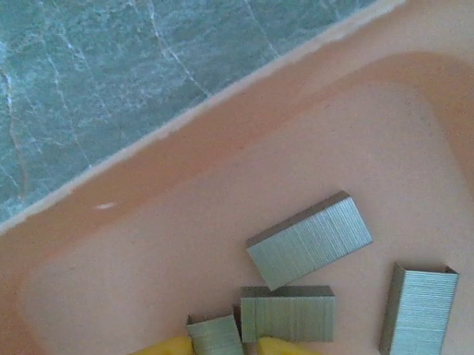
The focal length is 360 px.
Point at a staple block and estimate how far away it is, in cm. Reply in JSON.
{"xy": [328, 230], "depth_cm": 8.1}
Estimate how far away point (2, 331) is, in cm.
9.1
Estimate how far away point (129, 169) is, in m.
0.086
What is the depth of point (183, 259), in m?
0.090
